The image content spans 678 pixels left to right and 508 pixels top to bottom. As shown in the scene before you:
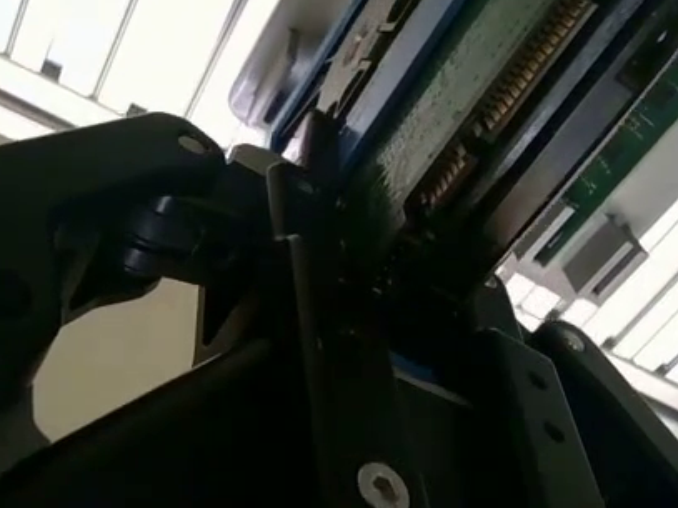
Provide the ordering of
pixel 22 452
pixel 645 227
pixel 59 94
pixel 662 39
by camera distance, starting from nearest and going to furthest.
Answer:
pixel 22 452, pixel 662 39, pixel 59 94, pixel 645 227

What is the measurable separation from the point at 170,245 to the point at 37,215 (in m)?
0.025

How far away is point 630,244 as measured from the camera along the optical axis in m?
0.300

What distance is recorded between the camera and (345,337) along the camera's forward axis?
0.270ft

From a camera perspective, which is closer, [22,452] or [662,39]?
[22,452]

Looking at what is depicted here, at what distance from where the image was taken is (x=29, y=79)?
0.284 metres

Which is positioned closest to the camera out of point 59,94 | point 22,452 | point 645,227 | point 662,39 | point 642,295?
point 22,452

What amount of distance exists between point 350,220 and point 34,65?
22.6cm

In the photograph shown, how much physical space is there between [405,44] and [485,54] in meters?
0.029

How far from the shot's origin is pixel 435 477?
3.14 inches

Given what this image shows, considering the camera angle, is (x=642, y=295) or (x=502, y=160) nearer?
(x=502, y=160)

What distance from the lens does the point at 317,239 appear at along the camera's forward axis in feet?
0.329

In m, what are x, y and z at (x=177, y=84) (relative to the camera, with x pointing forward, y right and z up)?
(0.286, -0.072, 0.075)

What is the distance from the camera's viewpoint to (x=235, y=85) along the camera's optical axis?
0.285m

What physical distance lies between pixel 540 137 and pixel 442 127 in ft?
0.053

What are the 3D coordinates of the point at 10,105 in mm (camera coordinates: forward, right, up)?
(293, -149, 67)

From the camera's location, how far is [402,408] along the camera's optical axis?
0.249ft

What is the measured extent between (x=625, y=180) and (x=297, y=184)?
0.238 meters

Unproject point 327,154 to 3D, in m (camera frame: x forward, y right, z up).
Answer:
(0.135, -0.002, 0.021)

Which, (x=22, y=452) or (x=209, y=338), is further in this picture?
(x=209, y=338)

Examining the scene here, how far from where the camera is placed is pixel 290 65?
0.279m

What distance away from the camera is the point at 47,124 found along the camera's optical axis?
0.298 meters
